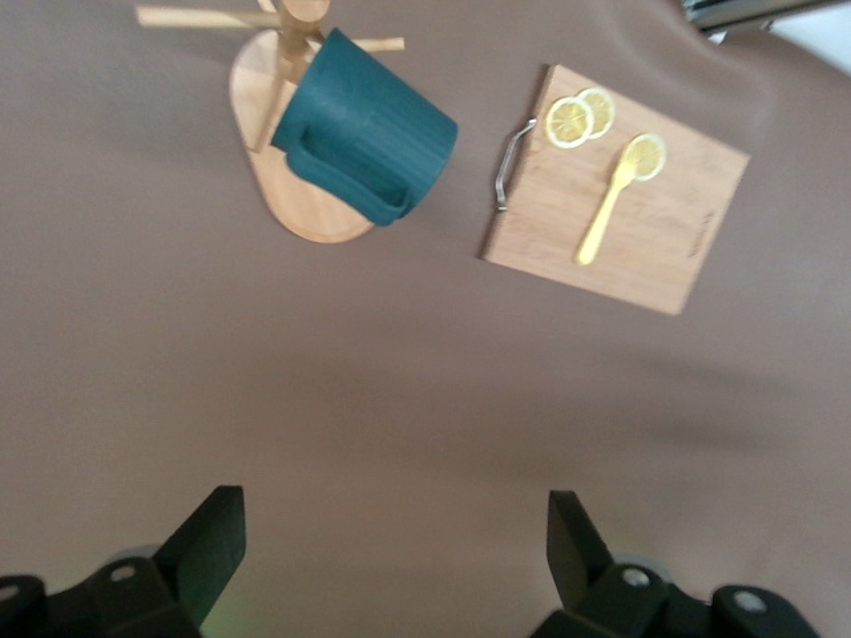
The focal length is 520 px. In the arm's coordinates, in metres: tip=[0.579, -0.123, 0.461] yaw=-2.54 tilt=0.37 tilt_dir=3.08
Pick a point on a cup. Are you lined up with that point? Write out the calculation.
Cup: pixel (362, 125)
Going straight down, the gripper lands at: (299, 261)
Offset right in the image ≈ 0.019 m
Offset up in the image ≈ 0.125 m
Image right, in the arm's axes = (cos(yaw), sin(yaw)) = (cos(-2.54), sin(-2.54)) = (-0.824, -0.566)
Image up, in the arm's axes = (-sin(yaw), cos(yaw)) = (0.566, -0.824)
Move = offset right × image right + offset up × image up = 0.019 × (-0.824, -0.566) + 0.125 × (0.566, -0.824) = (0.055, -0.114) m
Goal = tip + move = (0.579, -0.123) + (0.055, -0.114) = (0.634, -0.237) m
Length of the move = √(0.055² + (-0.114)²) = 0.127 m
Lined up (within 0.02 m)? 0.127 ≥ 0.02, so no
